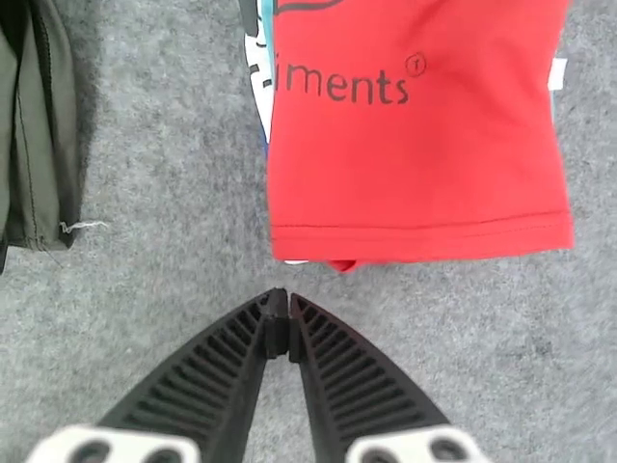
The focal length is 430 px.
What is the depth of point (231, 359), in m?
0.103
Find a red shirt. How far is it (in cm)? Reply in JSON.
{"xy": [415, 145], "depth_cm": 21.3}
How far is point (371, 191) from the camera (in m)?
0.207
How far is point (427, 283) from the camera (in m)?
0.295
